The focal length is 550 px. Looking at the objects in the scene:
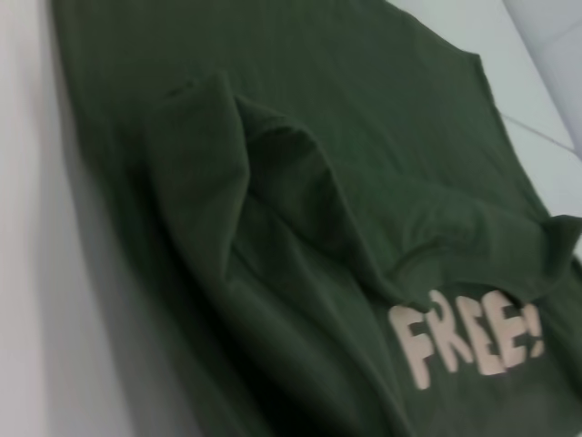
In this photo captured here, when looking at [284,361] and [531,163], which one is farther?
[531,163]

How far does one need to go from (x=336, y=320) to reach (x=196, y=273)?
0.226ft

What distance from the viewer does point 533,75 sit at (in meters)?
0.850

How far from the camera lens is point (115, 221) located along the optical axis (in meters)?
0.214

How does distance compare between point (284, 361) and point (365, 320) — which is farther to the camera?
point (365, 320)

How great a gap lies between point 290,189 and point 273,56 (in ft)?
0.370

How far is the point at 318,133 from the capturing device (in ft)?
1.129

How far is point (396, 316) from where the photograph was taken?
0.313 metres

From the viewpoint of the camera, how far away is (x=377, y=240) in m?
0.329

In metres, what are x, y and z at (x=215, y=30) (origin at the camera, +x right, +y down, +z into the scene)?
(-0.040, -0.109, 0.318)

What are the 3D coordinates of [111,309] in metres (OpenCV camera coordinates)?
(-0.062, 0.031, 0.198)

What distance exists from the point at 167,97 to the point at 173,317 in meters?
0.106

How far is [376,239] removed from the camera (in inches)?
12.93

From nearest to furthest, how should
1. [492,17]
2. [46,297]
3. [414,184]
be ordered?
[46,297] → [414,184] → [492,17]

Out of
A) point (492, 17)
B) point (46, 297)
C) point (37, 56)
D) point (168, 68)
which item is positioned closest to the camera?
point (46, 297)

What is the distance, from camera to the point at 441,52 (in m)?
0.569

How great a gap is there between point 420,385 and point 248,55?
0.213 m

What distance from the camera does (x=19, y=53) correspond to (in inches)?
8.61

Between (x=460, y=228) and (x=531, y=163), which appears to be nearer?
(x=460, y=228)

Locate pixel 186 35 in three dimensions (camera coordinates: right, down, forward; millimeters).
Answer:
(-52, -100, 298)

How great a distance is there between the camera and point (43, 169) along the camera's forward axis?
20.3 centimetres

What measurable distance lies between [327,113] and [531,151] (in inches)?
16.04

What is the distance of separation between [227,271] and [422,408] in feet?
0.458
